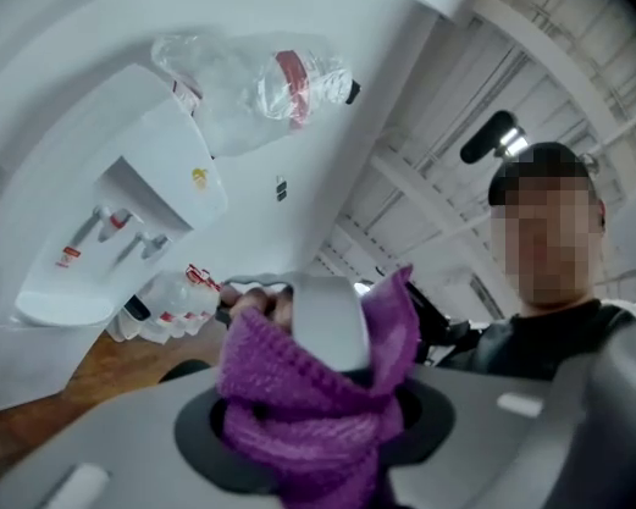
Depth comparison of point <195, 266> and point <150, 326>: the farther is point <195, 266>.
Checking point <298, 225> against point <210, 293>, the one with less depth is point <210, 293>.
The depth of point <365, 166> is 2.53 m.
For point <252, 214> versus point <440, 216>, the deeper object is point <440, 216>.
